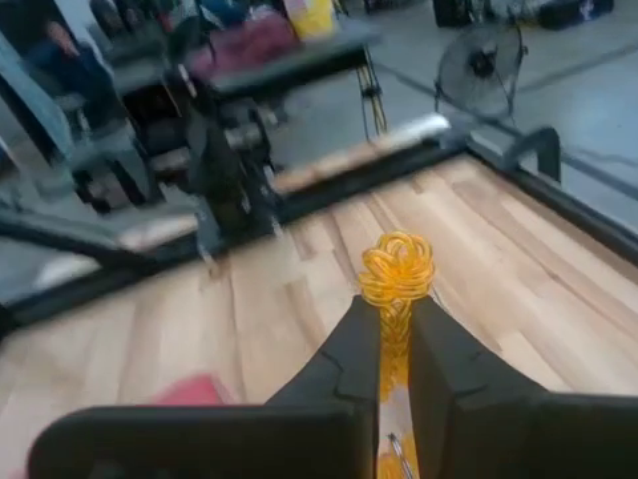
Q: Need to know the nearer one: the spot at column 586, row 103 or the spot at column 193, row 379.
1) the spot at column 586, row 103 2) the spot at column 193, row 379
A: 2) the spot at column 193, row 379
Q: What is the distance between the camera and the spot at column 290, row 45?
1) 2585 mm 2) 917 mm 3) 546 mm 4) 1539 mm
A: 2) 917 mm
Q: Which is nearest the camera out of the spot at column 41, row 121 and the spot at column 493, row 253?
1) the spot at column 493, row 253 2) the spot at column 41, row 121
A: 1) the spot at column 493, row 253
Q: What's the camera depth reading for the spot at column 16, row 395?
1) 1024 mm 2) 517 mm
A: 2) 517 mm
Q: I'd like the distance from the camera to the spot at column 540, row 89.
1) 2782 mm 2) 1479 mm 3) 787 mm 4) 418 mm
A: 1) 2782 mm
